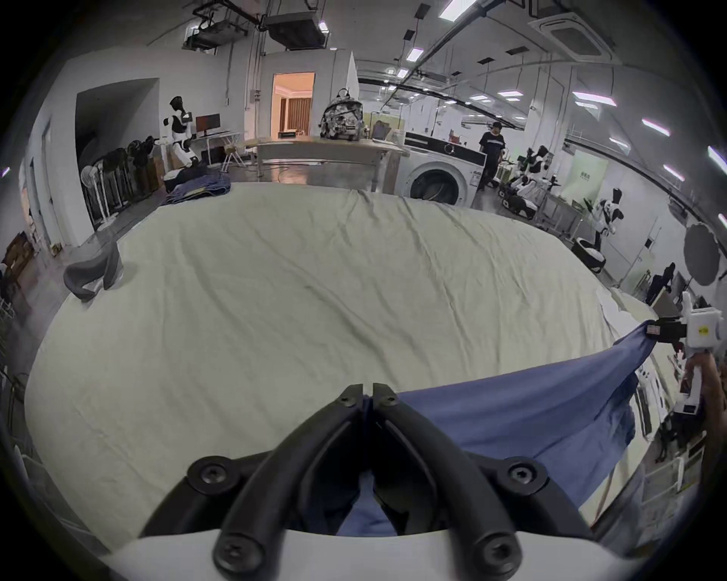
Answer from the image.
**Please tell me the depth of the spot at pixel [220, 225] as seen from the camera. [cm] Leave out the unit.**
46.7

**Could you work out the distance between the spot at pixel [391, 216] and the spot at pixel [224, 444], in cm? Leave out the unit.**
66.3

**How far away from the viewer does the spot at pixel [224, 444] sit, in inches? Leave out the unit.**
6.5

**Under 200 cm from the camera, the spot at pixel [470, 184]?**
Yes

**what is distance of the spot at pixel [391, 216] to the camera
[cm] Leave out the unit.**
63.7

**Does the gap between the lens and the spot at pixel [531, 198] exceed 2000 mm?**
Yes

